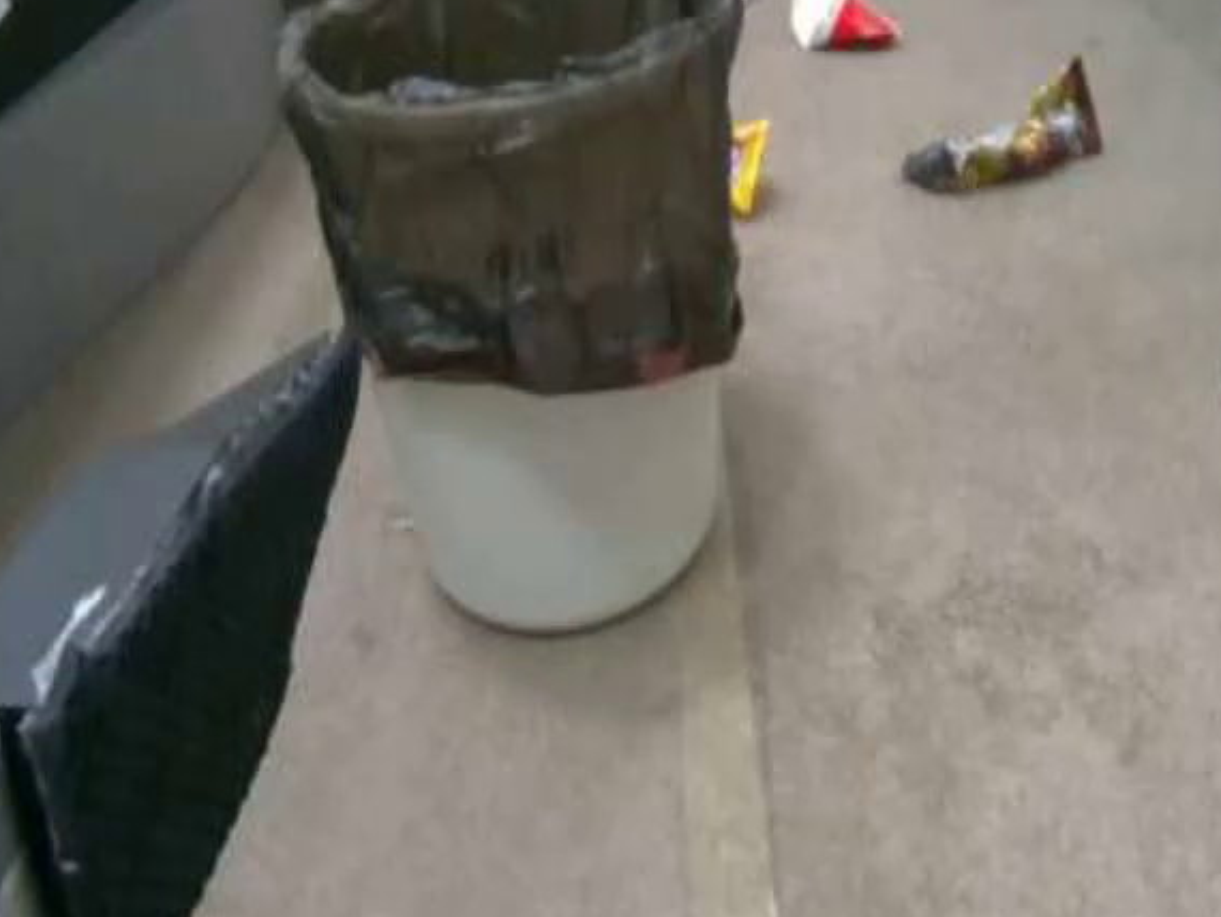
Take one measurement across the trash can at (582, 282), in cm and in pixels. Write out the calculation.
Real size ≈ 20.2 cm
Endpoints: (339, 282), (735, 282)
Size in the image = 735 − 339 = 396 px
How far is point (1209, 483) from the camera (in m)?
0.66
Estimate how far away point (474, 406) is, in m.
0.52
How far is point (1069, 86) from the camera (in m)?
1.00
